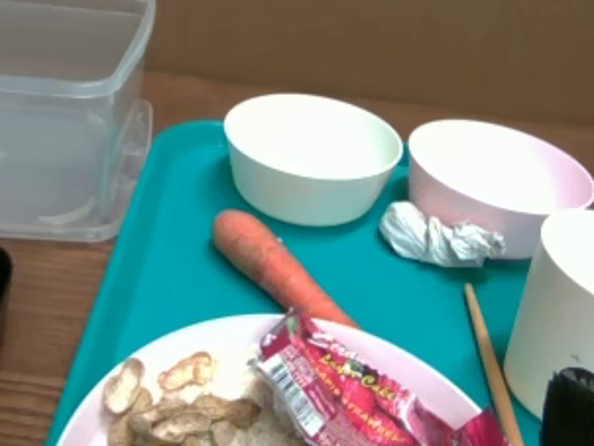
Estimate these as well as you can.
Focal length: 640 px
(1) If you spun the picture half a turn, which of the carrot at 246,242 or the chopstick at 500,391 would sit lower in the frame?
a) the chopstick
b) the carrot
Solution: b) the carrot
(2) In image pixels, stepping by dx = x of the chopstick at 500,391 minus x of the carrot at 246,242 moves you which way, right or left?
a) right
b) left
Solution: a) right
(3) If paper is unrolled rightward across the image from beyond both, which of the carrot at 246,242 or the chopstick at 500,391 vanishes under it first?
a) the carrot
b) the chopstick
Solution: a) the carrot
